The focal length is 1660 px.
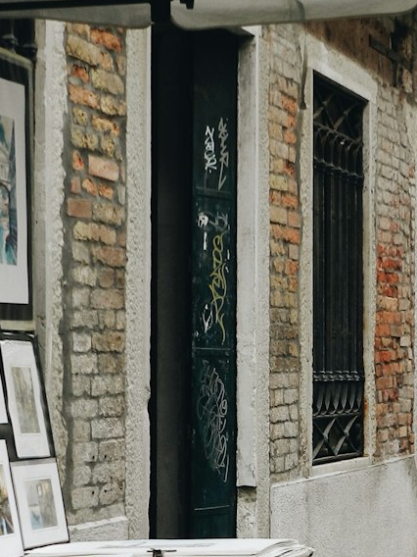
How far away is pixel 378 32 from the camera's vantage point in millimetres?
9553

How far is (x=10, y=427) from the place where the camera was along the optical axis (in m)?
4.12

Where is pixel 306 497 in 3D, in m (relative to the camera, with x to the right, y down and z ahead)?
(0.47, 1.05, 7.93)

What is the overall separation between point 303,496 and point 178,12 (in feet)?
11.1

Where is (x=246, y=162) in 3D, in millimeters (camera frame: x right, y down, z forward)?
(168, -512, 7401)

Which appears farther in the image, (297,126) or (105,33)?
(297,126)

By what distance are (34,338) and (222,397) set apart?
2.89m

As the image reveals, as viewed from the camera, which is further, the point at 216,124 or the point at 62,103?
the point at 216,124

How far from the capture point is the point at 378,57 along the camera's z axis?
9567 mm

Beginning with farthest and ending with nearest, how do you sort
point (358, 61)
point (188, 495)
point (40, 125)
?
point (358, 61), point (188, 495), point (40, 125)

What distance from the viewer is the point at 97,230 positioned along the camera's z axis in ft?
19.1

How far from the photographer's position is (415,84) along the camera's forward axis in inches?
413

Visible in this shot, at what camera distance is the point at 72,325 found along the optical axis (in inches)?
222

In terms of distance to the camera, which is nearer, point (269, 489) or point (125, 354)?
point (125, 354)

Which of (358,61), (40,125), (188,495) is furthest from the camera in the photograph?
(358,61)

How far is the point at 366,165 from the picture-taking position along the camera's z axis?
9.43 meters

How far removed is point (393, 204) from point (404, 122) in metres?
0.60

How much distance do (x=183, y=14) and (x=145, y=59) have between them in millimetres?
1231

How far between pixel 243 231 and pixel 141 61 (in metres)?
1.33

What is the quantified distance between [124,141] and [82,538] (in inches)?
57.2

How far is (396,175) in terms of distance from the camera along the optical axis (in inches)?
394

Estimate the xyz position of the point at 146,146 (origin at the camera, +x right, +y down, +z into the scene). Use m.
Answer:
(-0.23, -0.49, 6.27)

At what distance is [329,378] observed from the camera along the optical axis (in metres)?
8.64
